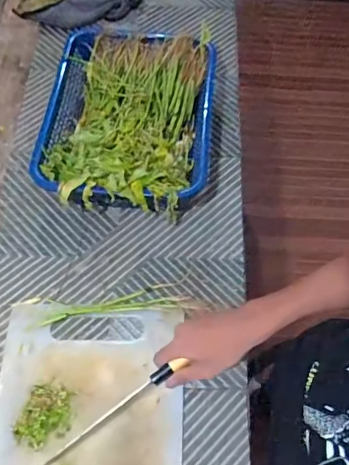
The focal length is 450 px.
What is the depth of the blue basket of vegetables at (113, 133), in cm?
74.9
